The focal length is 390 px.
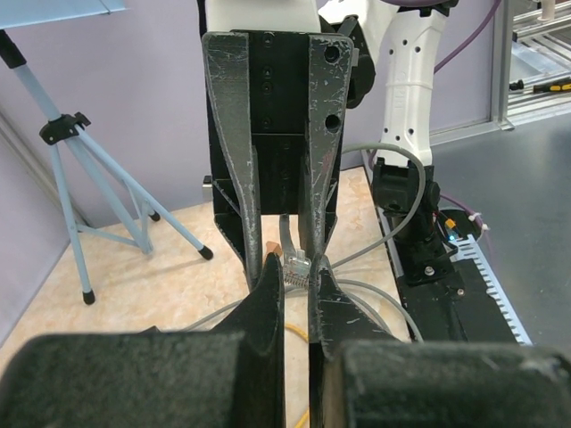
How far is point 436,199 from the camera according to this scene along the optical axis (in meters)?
0.53

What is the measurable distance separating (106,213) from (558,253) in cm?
96.5

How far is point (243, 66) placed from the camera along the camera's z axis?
0.591 feet

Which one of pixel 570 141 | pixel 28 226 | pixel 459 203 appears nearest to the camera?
pixel 459 203

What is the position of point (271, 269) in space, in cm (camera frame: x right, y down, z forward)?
(-0.4, 1.8, 12.6)

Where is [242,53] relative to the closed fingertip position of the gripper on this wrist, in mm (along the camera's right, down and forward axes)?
(-26, -94, 30)

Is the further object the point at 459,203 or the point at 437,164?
the point at 437,164

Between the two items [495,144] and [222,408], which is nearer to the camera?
[222,408]

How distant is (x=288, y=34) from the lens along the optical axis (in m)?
0.18

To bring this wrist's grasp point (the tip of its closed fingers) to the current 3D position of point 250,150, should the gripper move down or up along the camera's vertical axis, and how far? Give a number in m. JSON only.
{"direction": "up", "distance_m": 0.048}

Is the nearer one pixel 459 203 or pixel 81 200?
pixel 459 203

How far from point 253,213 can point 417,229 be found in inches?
17.42

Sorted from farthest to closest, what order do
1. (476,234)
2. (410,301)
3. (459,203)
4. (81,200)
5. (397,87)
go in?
(81,200)
(459,203)
(476,234)
(410,301)
(397,87)

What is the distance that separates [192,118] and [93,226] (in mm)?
426

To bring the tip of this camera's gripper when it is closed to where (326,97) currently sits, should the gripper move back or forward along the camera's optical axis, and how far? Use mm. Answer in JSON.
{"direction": "forward", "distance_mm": 33}

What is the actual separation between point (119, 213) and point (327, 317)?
2.287 ft

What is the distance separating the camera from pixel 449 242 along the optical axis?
0.58m

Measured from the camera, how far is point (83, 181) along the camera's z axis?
0.94 m

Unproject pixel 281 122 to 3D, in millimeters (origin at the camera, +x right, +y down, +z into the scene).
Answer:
(-2, -47, 198)

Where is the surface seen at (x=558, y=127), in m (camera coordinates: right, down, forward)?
(0.533, -0.169, 0.726)

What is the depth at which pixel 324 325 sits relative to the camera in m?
0.08

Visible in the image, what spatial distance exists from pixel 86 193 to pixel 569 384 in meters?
1.06

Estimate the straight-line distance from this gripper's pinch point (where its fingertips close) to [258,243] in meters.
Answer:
0.02

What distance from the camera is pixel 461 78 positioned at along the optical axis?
765 millimetres

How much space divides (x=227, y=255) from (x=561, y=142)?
2.155 feet

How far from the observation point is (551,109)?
78.1 centimetres

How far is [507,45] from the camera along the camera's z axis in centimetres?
70.7
